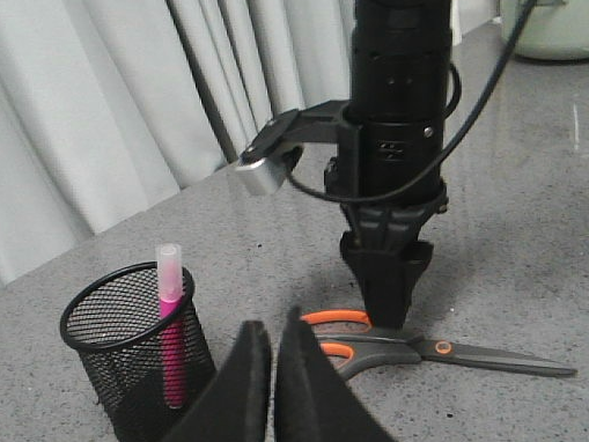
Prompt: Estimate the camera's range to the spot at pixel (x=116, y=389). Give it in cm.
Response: The spot at pixel (x=116, y=389) is at a depth of 36.0 cm.

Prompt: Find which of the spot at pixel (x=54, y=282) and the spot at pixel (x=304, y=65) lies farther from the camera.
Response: Measured from the camera, the farther of the spot at pixel (x=54, y=282) and the spot at pixel (x=304, y=65) is the spot at pixel (x=304, y=65).

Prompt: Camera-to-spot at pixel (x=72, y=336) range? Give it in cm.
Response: The z-distance from the camera to the spot at pixel (x=72, y=336) is 36.0 cm.

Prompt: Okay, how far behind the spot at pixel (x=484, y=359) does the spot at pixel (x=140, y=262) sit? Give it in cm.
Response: Subtracting the depth of the spot at pixel (x=484, y=359) from that of the spot at pixel (x=140, y=262) gives 21.9 cm.

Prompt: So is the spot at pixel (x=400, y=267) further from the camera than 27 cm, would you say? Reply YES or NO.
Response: YES

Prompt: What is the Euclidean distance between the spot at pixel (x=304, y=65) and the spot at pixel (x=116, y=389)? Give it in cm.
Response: Straight-line distance, the spot at pixel (x=304, y=65) to the spot at pixel (x=116, y=389): 65.2 cm.

